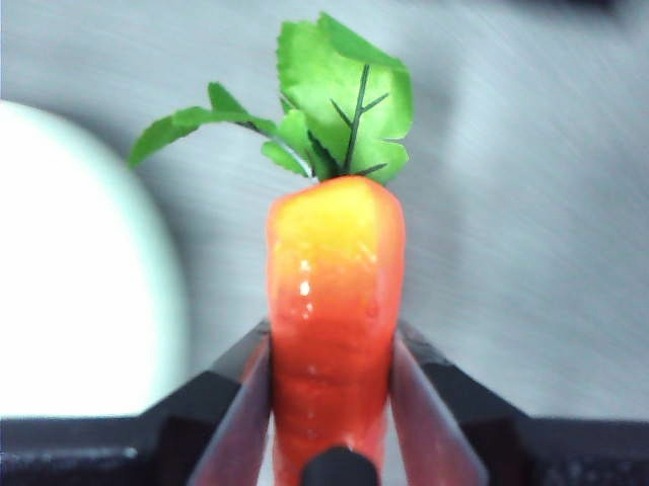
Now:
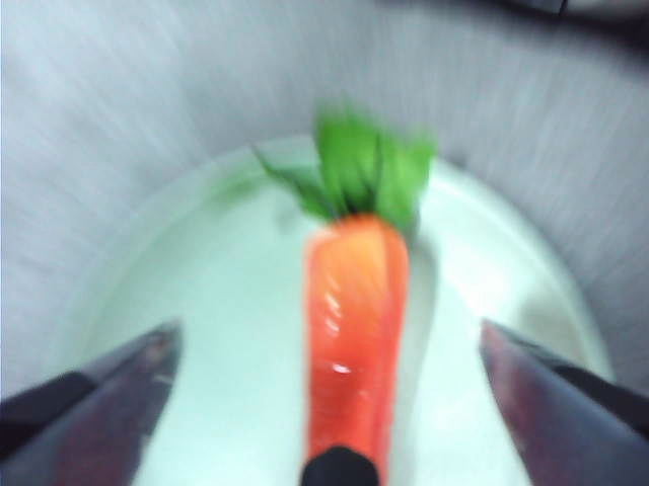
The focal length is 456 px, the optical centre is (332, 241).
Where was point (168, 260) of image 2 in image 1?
out of view
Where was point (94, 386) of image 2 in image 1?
on the gripper
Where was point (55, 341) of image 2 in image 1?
out of view
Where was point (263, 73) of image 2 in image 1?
out of view
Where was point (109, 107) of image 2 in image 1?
out of view
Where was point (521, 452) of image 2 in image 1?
on the gripper
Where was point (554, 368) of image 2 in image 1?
on the gripper
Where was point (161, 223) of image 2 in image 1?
out of view
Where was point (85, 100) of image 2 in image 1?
out of view
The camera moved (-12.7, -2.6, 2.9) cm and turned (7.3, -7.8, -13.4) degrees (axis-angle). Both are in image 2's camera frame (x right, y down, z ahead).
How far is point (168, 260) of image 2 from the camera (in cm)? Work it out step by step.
Match in image 1: out of view, so can't triangulate
Depth by eye ~ 21.6 cm
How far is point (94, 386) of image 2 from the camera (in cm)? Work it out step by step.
Match in image 1: it moves with the camera, so can't triangulate
Depth by eye ~ 9.0 cm
